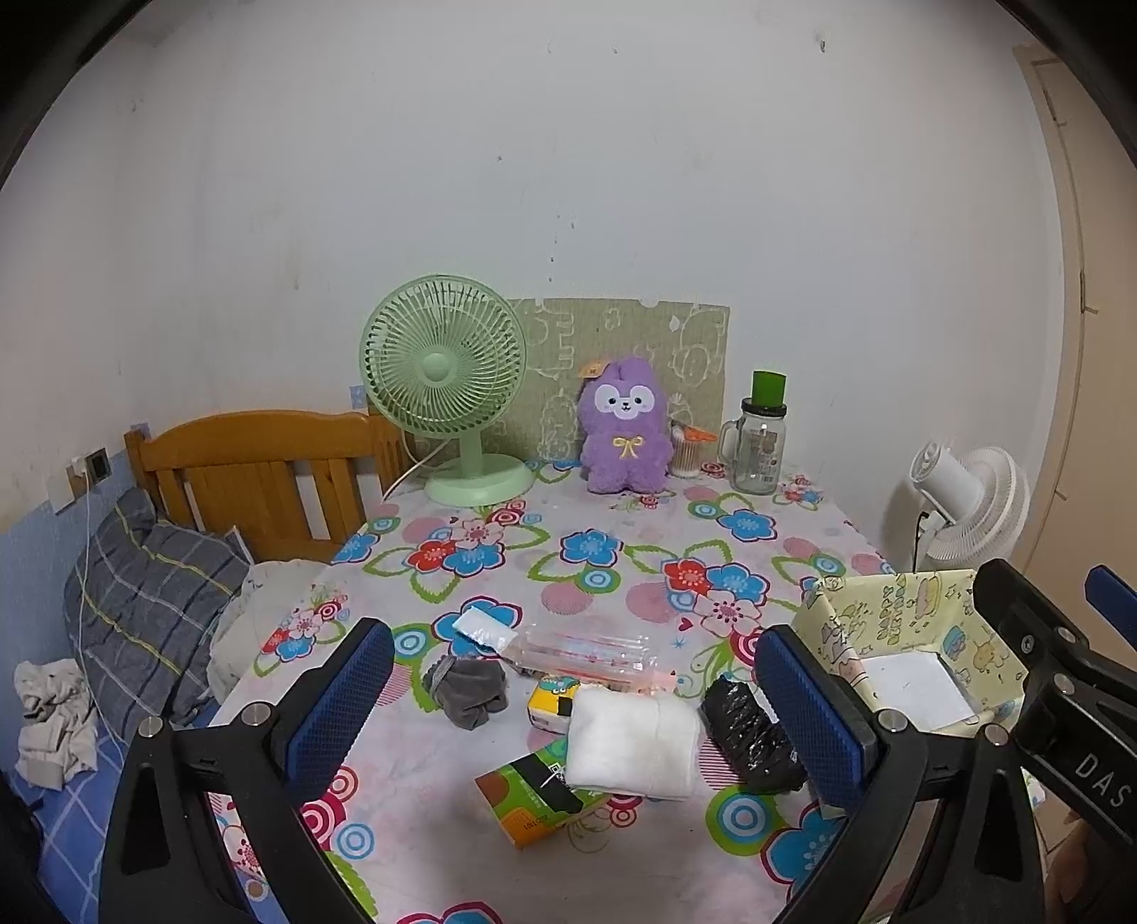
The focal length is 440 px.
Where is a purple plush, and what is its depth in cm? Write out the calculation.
Pixel: (624, 427)
Opposite edges: (581, 430), (669, 422)
Span in pixels = sqrt((669 - 581)^2 + (430 - 422)^2) = 88 px
Real span: about 13.9 cm
Distance from the camera = focal length * real span / span in pixels = 440 * 13.9 / 88 = 69.5 cm
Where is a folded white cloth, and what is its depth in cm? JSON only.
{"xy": [634, 743], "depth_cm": 23.7}
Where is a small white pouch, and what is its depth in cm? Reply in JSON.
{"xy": [485, 627], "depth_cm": 37.3}
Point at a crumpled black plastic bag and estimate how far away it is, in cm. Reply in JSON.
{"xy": [750, 733], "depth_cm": 25.2}
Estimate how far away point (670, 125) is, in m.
0.527
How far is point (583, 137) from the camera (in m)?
0.547
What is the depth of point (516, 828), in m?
0.200
